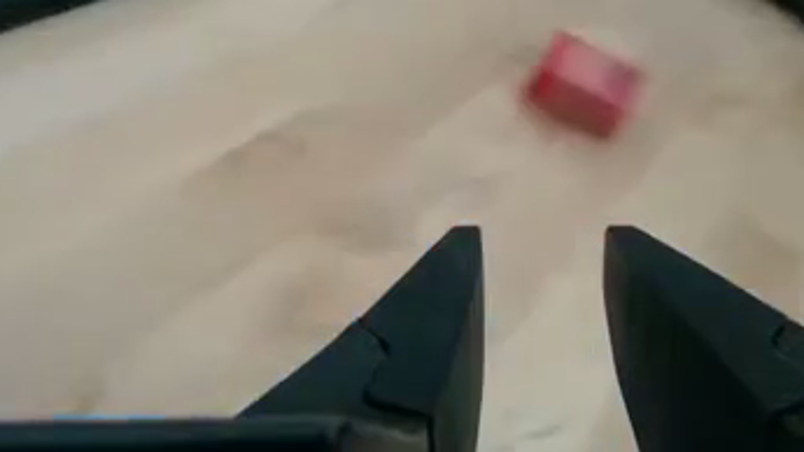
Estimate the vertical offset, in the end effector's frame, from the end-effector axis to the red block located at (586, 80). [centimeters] 6.5 down
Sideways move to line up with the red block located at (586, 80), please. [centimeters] 5.2 to the right
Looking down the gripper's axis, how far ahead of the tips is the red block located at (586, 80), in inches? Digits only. 11.7
